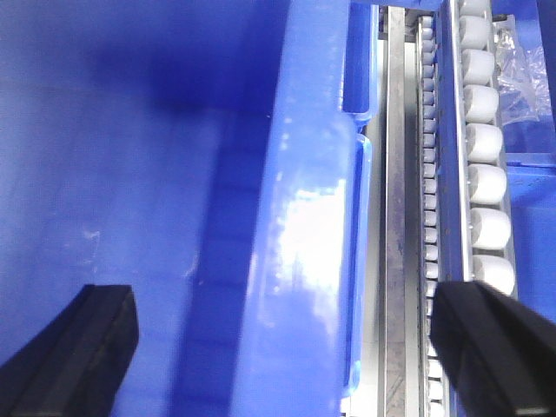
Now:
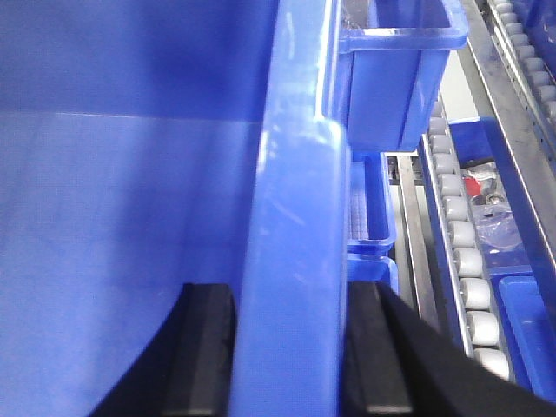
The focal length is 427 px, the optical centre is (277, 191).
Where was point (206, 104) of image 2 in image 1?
out of view
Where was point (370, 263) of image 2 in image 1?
hidden
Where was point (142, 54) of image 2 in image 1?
out of view
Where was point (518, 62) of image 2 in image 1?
out of view
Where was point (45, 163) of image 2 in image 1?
out of view
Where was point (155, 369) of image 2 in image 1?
on the gripper
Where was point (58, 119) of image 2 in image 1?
out of view
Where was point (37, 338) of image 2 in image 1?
out of view
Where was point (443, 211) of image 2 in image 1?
[462, 111]
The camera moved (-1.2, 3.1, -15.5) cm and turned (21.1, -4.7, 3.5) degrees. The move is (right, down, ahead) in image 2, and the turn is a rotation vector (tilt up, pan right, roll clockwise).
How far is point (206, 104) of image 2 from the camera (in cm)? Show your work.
Same point in image 1: out of view, so can't triangulate
Depth by eye: about 29.3 cm
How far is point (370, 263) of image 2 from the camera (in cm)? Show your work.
Same point in image 1: hidden, so can't triangulate
Depth by eye: about 86.9 cm
